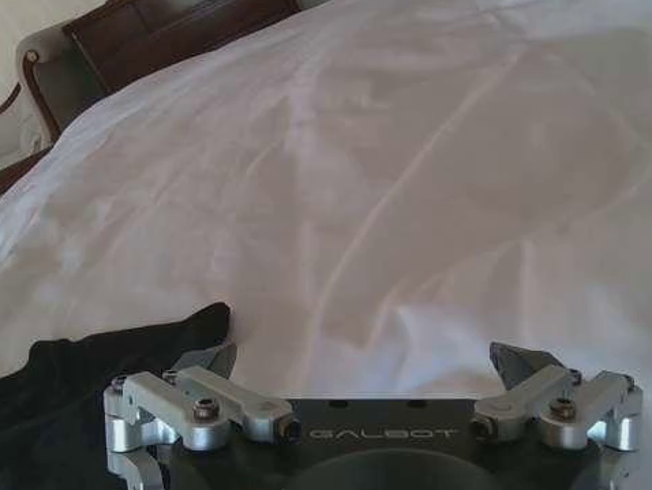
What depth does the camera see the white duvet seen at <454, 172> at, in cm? ~37.9 centimetres
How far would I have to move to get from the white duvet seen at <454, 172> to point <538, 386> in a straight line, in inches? ~10.3 inches
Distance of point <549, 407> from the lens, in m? ~0.126 metres
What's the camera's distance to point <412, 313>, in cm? ~27.7 centimetres
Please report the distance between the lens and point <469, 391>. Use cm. ~22.5 centimetres
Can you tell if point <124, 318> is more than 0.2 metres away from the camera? Yes
